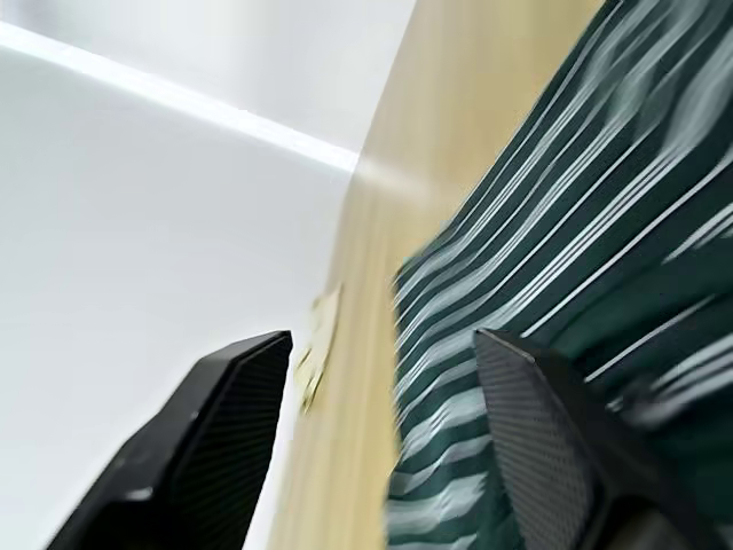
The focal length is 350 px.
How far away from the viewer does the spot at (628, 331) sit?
0.111 m
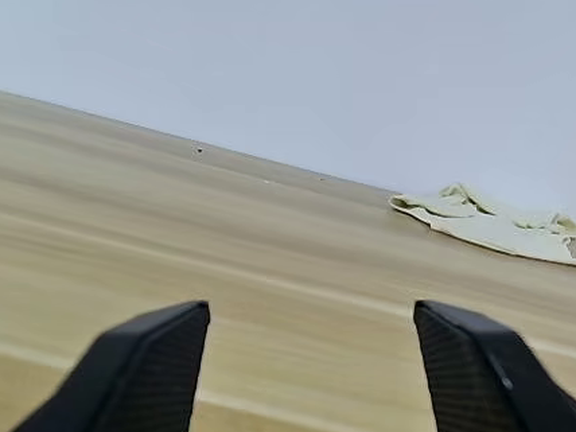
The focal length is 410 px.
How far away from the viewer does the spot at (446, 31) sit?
0.546 m
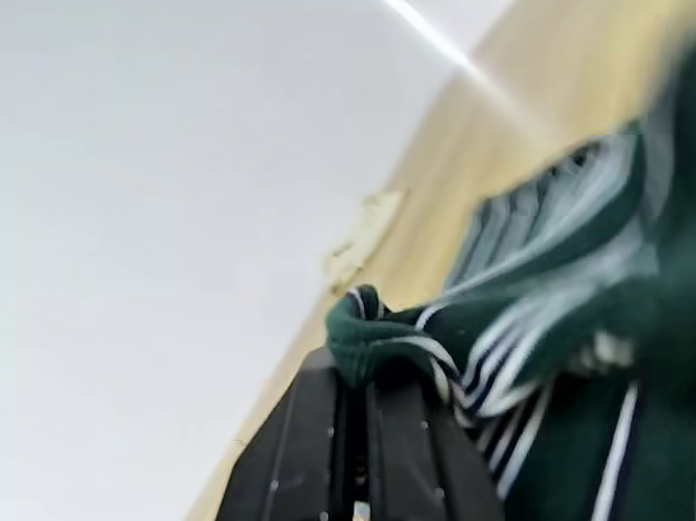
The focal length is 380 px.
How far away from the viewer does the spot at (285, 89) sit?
0.782 m
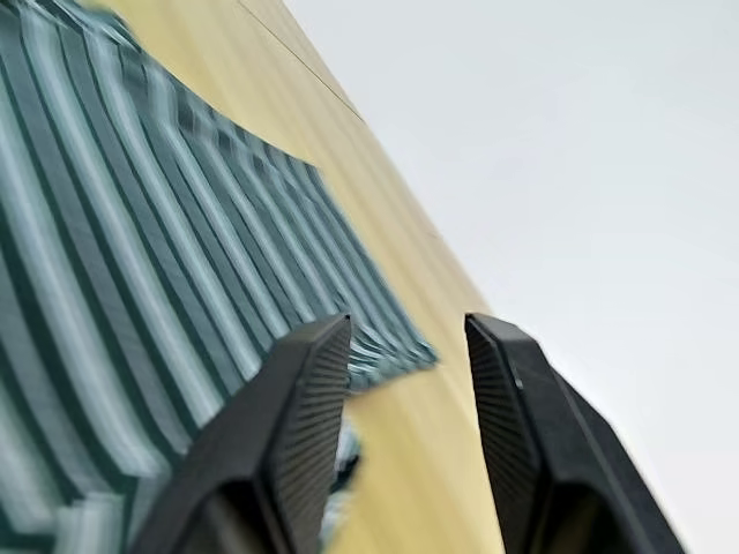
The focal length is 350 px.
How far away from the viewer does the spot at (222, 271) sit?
0.217 m
